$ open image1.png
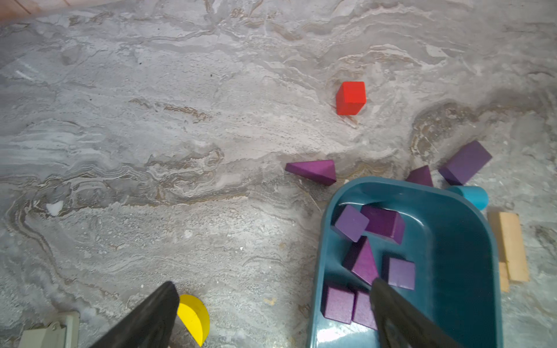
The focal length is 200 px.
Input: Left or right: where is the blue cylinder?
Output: Right
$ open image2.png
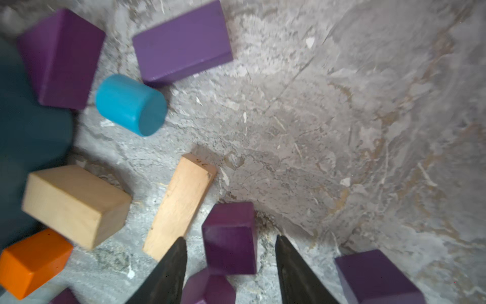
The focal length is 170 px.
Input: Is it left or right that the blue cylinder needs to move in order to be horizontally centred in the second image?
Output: Right
